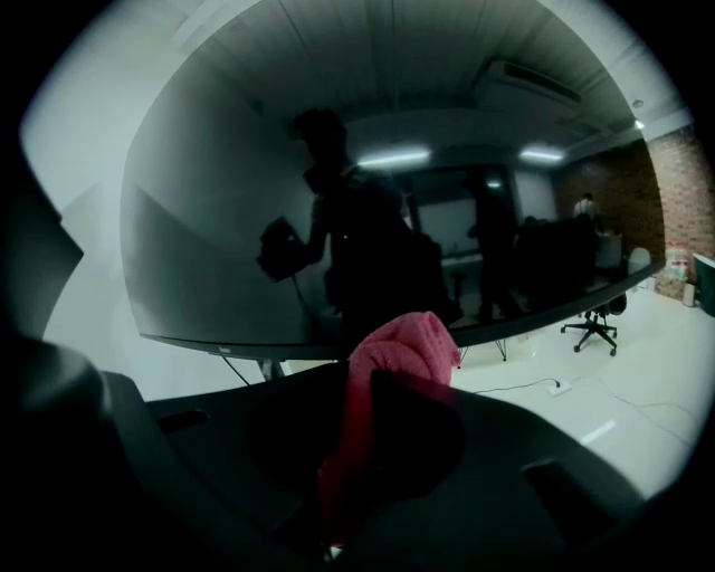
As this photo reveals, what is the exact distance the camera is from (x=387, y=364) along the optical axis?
0.336ft

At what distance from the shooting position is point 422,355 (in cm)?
10.5

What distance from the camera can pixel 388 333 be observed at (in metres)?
0.11
